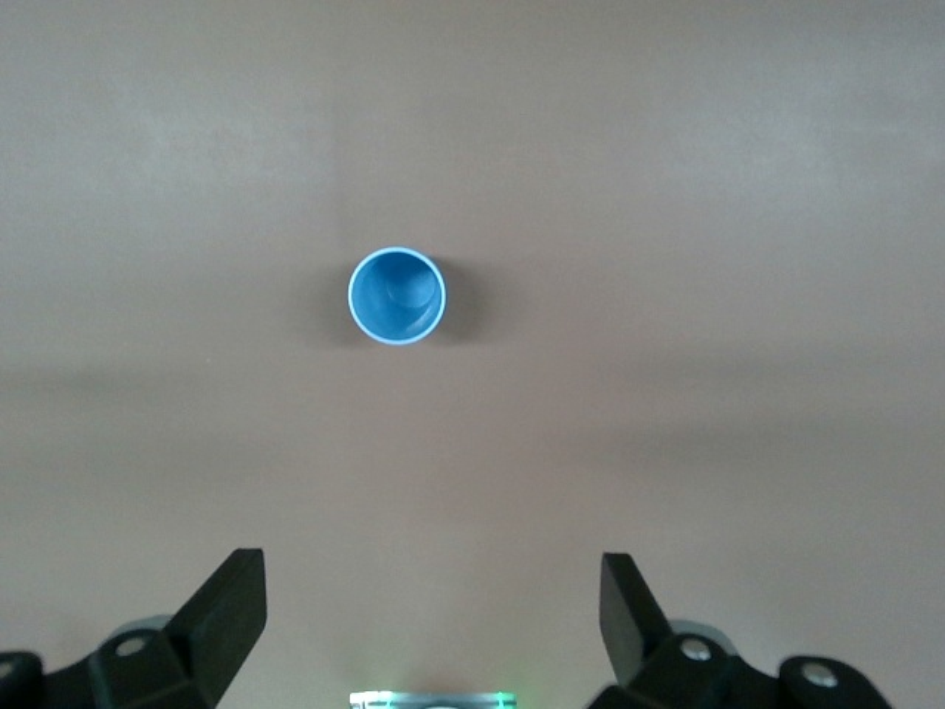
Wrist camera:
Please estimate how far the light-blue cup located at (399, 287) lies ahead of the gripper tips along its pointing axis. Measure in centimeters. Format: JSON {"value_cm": 40.3}
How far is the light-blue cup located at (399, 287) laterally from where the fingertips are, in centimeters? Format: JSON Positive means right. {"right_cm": -6.0}
